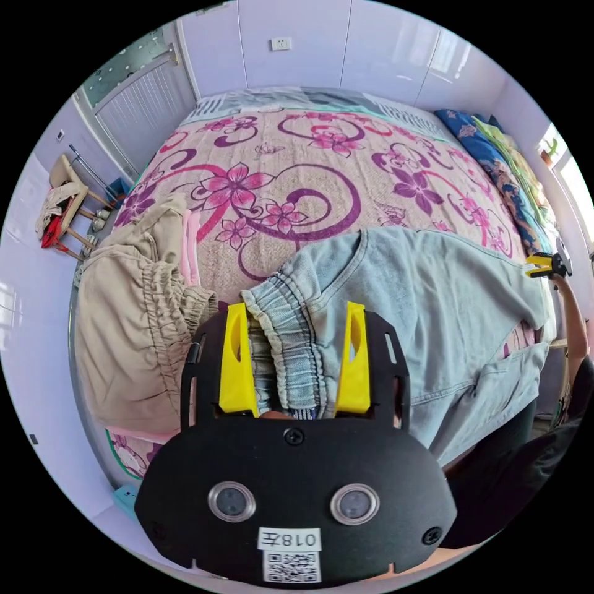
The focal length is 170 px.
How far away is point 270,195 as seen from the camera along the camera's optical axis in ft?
0.893

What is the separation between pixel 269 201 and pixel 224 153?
224 mm

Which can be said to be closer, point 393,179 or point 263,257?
point 263,257

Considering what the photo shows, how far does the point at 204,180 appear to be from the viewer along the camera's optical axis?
0.275 m

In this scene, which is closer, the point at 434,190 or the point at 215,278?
the point at 215,278

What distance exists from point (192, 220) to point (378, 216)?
0.313m

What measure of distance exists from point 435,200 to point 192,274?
1.717 feet

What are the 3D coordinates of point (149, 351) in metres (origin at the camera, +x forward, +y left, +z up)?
(0.146, 0.167, -0.056)

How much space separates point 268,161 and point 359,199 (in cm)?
20.8

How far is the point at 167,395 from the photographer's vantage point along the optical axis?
0.140m

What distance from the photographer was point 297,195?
27.4 centimetres

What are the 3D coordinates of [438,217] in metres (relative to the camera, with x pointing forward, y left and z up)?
(0.284, -0.309, 0.187)

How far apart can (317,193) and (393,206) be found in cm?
15.4

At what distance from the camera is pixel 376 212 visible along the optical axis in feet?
0.905

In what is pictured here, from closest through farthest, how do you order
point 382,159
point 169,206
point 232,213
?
point 169,206
point 232,213
point 382,159

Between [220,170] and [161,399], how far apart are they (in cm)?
41.2

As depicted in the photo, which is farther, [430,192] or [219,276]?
[430,192]

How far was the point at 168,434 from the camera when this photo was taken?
0.446 feet

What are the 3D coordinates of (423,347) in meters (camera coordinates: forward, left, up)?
(0.190, -0.165, -0.060)

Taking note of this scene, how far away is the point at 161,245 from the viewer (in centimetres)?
17.6

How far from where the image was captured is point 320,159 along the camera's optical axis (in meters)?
0.297

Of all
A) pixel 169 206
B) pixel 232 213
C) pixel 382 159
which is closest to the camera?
pixel 169 206

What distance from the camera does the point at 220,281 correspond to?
233 mm
